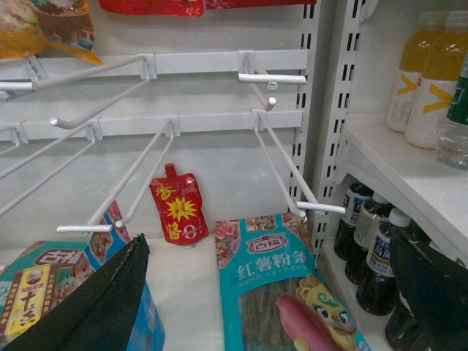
Operator: Suppose a hand passes sideways just in front of the lens, blocking the red pouch later than the teal noodle packet at (280, 307). From which side, left or right, did it enter?
Robot: right
Operator: To grab the red pouch from the side while staying clear of the teal noodle packet at (280, 307), approach from its right or left side, camera's view?
Robot: left
Operator: Suppose the image is a map with north at the top. Is the red pouch north of the teal noodle packet at (280, 307)?
Robot: yes
